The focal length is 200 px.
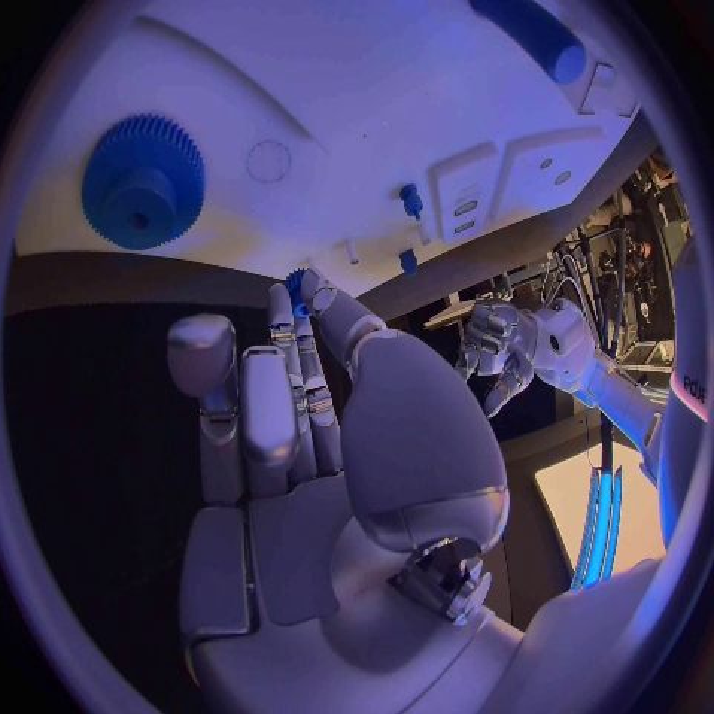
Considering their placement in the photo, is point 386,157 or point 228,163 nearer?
point 228,163

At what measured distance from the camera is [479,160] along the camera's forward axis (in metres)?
0.100

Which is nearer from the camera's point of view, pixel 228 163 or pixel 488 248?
pixel 228 163

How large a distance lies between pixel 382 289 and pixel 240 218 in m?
0.285

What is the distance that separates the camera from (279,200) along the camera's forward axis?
10.5 cm

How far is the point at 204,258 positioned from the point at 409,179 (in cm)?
15.9

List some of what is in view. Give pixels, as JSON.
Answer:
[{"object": "blue gear", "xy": [143, 181]}]

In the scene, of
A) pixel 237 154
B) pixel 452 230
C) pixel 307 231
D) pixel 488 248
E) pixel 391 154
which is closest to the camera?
pixel 237 154

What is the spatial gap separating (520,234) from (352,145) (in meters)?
0.344

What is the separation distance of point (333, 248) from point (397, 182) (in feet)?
0.258

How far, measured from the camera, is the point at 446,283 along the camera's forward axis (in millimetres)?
455

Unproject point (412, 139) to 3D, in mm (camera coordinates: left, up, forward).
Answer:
(-33, 101, 88)

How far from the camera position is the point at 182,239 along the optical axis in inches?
3.59

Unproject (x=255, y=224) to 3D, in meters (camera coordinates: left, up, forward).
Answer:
(0.068, 0.073, 0.115)

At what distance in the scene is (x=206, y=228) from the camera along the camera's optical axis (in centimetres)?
9.6

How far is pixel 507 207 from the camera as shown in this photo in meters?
0.166

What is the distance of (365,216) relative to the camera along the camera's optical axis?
0.150 metres

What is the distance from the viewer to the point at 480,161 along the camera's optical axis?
0.101m
